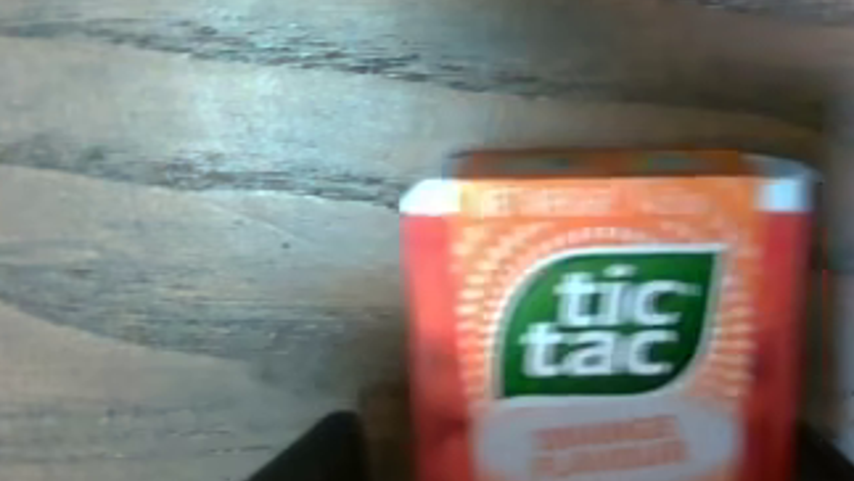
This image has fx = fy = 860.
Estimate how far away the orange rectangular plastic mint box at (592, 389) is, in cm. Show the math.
Real size ≈ 3.6 cm
Edges: (413, 389), (797, 389)
Apparent size = 797 - 413 = 384 px
Depth = focal length × real size / apparent size = 860 × 3.6 / 384 = 8.1 cm
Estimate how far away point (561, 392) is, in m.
0.080
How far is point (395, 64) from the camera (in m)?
0.093
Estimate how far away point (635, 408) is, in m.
0.080
